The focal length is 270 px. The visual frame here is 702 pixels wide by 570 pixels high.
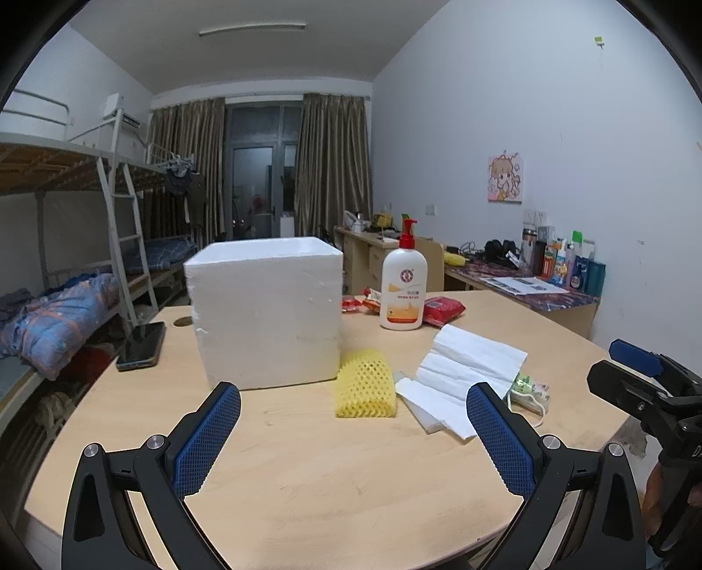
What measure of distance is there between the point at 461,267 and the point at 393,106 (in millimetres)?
2628

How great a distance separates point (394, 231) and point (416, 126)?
1.136 metres

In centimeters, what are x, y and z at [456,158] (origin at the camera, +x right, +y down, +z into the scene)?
(77.0, -108.9, 168.3)

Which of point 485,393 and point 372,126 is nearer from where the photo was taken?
point 485,393

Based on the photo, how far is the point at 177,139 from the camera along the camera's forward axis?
2638 mm

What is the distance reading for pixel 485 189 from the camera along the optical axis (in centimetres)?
146.6

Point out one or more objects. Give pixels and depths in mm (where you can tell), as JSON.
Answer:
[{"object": "round wooden table", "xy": [306, 460], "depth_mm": 206}, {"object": "lotion pump bottle", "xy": [404, 285], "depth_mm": 451}, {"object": "red tissue pack", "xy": [443, 309], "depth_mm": 499}, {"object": "phone", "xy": [143, 346], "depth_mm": 344}, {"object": "white foam box", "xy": [265, 311], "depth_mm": 273}, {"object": "yellow foam net sleeve", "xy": [363, 384]}]

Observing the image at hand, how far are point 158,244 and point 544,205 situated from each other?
3.799 m

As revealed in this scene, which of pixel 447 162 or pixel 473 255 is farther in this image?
pixel 447 162

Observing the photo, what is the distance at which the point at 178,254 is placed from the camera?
103.34 inches

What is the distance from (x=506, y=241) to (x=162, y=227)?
155.67 inches

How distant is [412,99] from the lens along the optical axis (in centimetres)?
210.7

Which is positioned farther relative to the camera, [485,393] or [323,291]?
[323,291]

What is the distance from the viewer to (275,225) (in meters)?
3.592

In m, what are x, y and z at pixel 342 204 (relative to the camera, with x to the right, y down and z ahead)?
(-0.139, -1.387, 3.552)

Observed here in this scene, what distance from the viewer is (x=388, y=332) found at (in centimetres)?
47.5

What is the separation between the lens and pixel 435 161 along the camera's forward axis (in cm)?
197.2

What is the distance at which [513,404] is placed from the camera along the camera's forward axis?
0.271m
